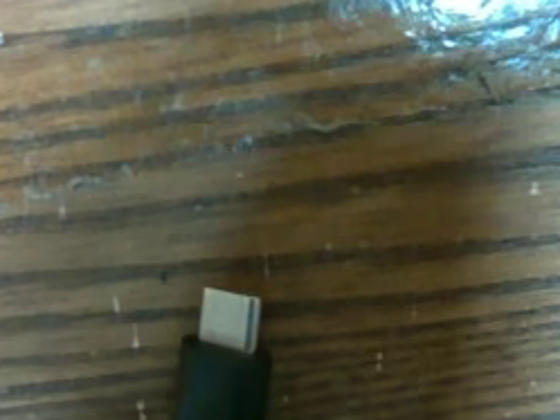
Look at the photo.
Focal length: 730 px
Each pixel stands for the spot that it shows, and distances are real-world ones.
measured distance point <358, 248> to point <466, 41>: 1 inch.
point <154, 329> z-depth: 4 inches.
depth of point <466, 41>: 3 inches.
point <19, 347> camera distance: 4 inches.
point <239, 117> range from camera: 4 inches.
